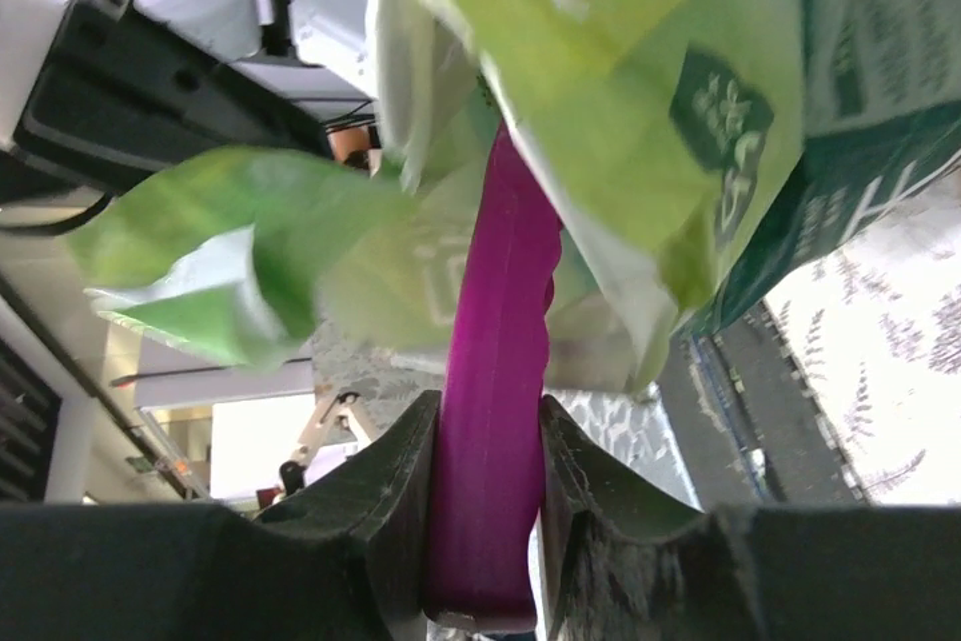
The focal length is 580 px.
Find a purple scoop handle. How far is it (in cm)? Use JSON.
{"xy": [487, 468], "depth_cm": 10.9}
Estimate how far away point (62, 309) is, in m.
3.251
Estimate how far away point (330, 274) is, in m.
0.155
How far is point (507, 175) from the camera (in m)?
0.140
